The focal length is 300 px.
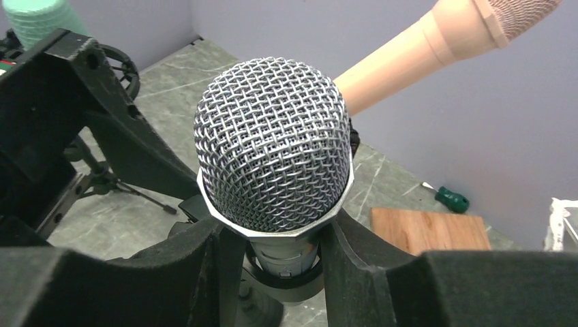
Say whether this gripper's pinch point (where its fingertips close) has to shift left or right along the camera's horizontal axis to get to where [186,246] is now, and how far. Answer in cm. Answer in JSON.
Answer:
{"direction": "left", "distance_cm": 2.4}

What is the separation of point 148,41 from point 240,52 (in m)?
0.21

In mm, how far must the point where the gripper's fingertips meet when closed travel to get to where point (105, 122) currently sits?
105

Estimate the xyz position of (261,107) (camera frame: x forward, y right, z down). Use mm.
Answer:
(76, -8, -14)

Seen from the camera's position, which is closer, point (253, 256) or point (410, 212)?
point (253, 256)

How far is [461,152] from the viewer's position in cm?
52.2

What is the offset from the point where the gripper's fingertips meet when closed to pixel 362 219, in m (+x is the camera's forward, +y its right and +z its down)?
(0.394, 0.130, 0.086)

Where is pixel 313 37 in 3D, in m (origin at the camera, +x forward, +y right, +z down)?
(0.565, 0.036, -0.238)

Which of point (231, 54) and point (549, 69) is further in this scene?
point (231, 54)

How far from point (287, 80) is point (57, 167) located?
6.32 inches

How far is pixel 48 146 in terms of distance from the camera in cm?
14.3

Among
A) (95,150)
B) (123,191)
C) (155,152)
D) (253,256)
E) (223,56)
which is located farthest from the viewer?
(223,56)

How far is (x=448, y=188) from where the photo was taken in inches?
22.95

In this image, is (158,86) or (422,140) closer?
(422,140)

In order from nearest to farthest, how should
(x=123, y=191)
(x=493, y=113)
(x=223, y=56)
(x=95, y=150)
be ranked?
(x=493, y=113)
(x=123, y=191)
(x=95, y=150)
(x=223, y=56)

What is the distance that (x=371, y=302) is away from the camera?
5.2cm

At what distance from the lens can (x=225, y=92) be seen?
0.256ft

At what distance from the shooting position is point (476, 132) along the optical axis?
48.3 centimetres

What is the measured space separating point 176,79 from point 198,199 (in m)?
0.56

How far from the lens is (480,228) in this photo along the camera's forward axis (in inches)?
21.69

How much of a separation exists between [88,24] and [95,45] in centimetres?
54.7

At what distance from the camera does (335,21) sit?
1.688 ft

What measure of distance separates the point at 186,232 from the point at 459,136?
52.4 cm

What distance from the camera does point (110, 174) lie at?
1.510 feet

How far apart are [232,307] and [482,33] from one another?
0.612ft

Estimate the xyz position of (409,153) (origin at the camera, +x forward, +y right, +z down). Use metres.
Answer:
(0.589, 0.231, -0.017)

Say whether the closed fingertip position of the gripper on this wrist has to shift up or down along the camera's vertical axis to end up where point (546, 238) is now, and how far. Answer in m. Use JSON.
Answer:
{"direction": "down", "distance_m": 0.055}
